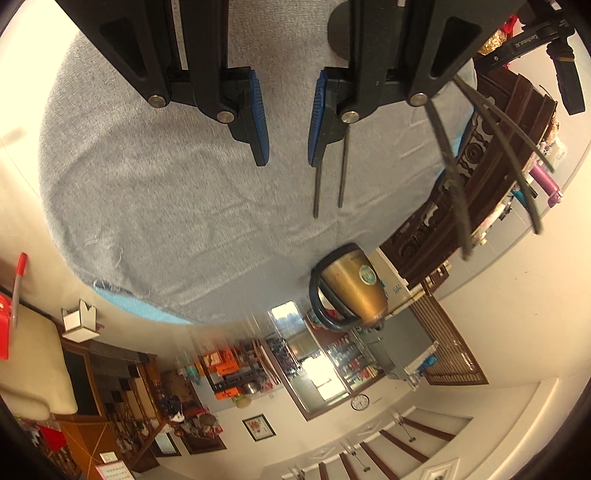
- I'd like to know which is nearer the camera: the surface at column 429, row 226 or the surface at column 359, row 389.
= surface at column 429, row 226
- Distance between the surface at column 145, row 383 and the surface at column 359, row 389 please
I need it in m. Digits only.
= 3.81
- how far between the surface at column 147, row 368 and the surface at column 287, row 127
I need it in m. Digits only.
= 3.33
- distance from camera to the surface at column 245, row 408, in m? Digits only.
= 3.31
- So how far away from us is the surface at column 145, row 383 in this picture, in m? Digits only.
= 1.86
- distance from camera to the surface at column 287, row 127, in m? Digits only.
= 0.23
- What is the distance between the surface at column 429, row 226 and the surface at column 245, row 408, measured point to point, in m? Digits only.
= 4.78
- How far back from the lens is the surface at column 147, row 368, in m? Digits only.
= 2.05
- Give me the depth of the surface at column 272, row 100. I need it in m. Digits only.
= 0.20
